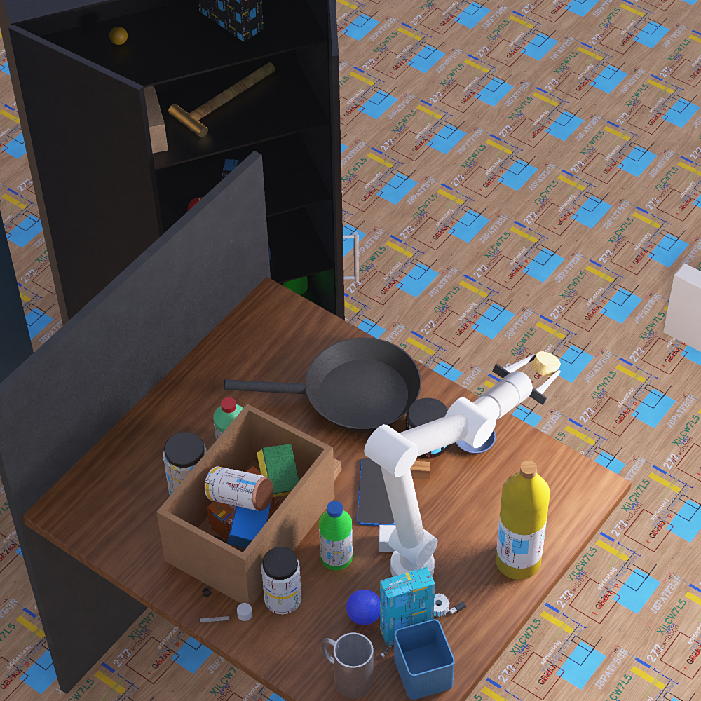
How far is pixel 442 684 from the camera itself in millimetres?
3328

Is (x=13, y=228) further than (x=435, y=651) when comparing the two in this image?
Yes

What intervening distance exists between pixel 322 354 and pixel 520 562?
0.651 metres

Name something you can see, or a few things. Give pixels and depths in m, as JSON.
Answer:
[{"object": "mug", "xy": [351, 664], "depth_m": 3.381}, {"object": "ball", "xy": [363, 607], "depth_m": 3.392}]

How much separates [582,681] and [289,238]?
53.46 inches

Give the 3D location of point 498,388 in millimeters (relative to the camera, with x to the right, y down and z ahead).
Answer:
(269, 70, 3307)

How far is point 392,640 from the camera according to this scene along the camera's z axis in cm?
339.7

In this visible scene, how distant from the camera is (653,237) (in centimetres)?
502.5

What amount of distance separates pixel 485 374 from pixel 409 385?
0.969 m

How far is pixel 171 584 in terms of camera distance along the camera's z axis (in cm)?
350.1

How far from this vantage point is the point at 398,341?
4.801m

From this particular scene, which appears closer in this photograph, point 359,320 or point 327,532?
point 327,532

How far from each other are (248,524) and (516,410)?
53.55 inches

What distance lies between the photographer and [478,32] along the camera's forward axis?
5.569m

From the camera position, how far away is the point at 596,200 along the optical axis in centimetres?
511.6

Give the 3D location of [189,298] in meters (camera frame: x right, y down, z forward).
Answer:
(-0.332, -0.108, 3.751)

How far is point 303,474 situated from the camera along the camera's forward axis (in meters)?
3.607

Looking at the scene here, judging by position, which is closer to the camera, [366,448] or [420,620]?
[366,448]
